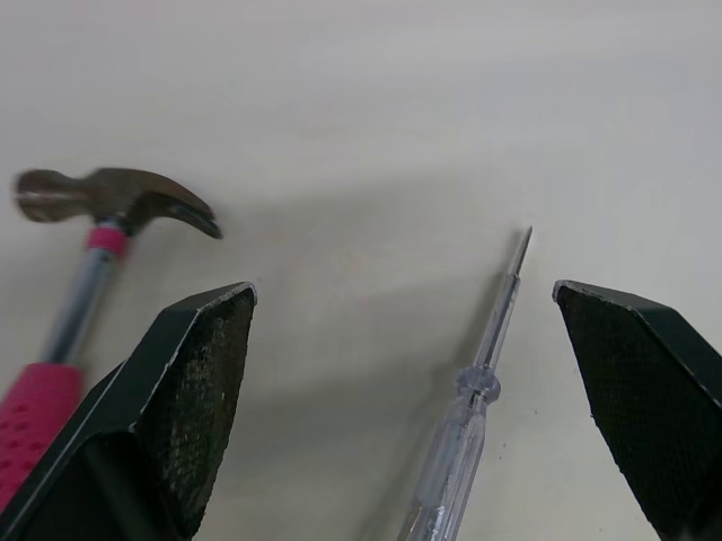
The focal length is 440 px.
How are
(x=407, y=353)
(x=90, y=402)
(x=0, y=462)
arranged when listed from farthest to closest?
1. (x=407, y=353)
2. (x=0, y=462)
3. (x=90, y=402)

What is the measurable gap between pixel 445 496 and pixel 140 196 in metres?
0.142

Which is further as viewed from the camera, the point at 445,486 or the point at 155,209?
the point at 155,209

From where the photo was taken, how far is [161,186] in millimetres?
164

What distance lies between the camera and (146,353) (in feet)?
0.209

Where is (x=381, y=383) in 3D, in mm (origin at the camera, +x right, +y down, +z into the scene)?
(6, 36, 140)

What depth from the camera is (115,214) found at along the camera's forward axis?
0.155 meters

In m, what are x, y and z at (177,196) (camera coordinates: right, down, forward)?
(-0.069, -0.028, 0.164)

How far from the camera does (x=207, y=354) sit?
0.239ft

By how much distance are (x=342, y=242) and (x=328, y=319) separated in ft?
0.114

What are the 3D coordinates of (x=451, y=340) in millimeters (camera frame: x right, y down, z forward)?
(30, 23, 148)

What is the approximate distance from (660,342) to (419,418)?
8.0 cm

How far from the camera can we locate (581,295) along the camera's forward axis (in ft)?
0.298

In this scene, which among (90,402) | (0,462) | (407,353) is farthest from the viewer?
(407,353)

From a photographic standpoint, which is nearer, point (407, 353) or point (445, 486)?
point (445, 486)

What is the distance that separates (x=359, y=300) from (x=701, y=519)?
11.1 cm

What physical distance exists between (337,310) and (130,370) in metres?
0.097

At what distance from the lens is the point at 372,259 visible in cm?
16.9

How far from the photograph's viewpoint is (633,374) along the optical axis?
0.239 feet

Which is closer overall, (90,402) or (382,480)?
(90,402)

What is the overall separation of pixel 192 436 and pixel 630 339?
7.3 centimetres

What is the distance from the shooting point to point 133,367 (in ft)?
0.201

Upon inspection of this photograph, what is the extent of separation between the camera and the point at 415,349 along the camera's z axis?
0.147 m
